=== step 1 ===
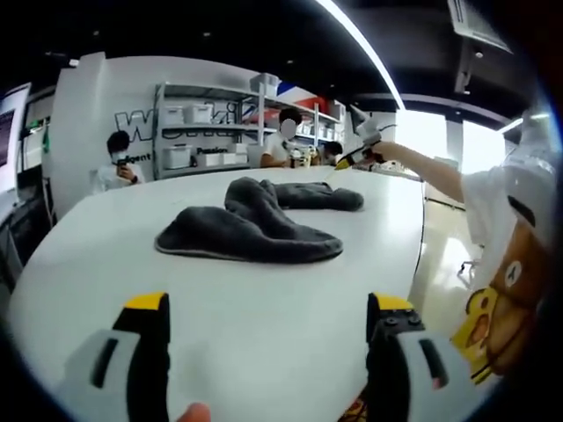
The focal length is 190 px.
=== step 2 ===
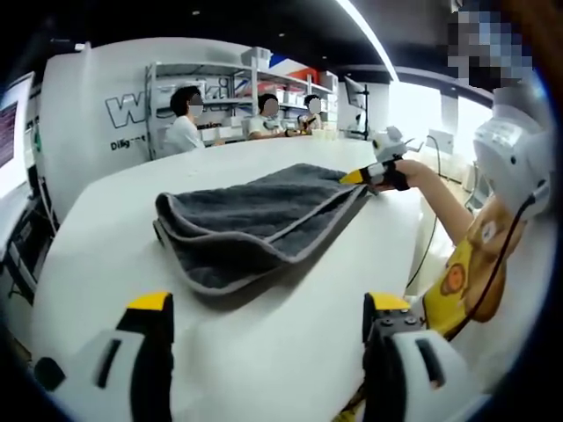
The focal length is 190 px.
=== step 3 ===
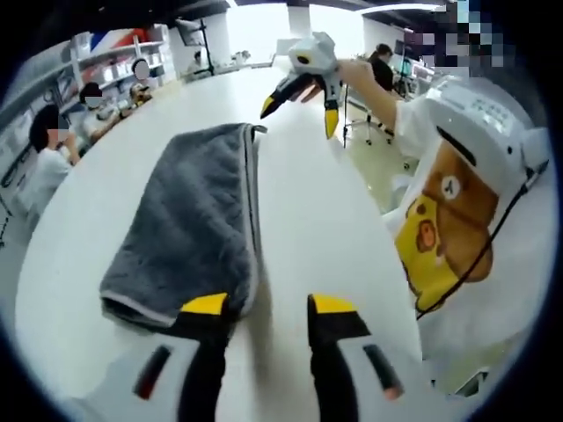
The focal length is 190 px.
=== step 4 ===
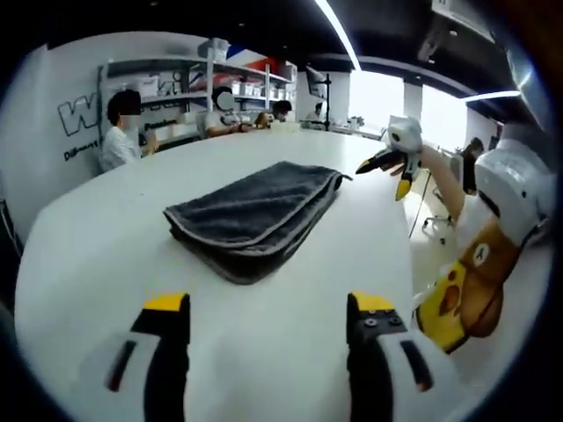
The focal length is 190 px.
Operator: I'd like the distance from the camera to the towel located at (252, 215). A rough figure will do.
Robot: 260mm.
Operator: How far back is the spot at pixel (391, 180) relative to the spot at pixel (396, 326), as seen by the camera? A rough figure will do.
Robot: 465mm.
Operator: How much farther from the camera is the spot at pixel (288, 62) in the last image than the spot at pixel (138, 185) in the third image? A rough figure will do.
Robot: 3751mm.
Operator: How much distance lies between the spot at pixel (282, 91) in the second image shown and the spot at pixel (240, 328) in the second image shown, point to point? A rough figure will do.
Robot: 3609mm.
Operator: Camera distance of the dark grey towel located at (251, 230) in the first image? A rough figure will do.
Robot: 260mm.
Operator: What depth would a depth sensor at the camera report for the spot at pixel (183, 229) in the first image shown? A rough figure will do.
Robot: 261mm.
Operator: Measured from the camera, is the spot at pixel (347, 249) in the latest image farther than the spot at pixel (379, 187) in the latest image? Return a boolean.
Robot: False
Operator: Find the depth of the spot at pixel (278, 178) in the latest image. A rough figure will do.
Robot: 384mm.
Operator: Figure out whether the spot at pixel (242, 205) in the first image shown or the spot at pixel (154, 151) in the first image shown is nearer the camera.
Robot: The spot at pixel (242, 205) in the first image shown.
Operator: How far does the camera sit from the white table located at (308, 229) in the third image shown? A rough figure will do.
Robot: 212mm.
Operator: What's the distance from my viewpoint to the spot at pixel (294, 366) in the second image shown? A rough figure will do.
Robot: 98mm.
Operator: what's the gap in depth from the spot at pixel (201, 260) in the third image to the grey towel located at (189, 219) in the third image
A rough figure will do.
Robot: 25mm.
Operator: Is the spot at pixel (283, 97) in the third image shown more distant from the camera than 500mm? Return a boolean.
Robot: False
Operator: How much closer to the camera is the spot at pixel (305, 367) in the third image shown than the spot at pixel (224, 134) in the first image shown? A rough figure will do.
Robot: 2854mm.
